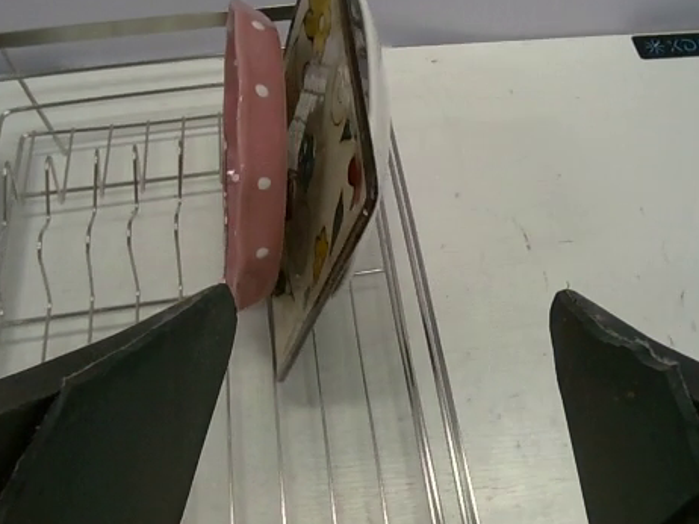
(1) Robot, how far forward along the tool axis is the pink dotted plate seen at (256, 131) from your fingertips (inches)? Digits only.
Solution: 6
(2) How much left-right adjustment before the fingers are lined up with the pink dotted plate seen at (256, 131) (inches)?
Solution: 3 to the left
(3) Would a move to the left bring the gripper in line with the dish rack seen at (333, 477)?
Solution: yes
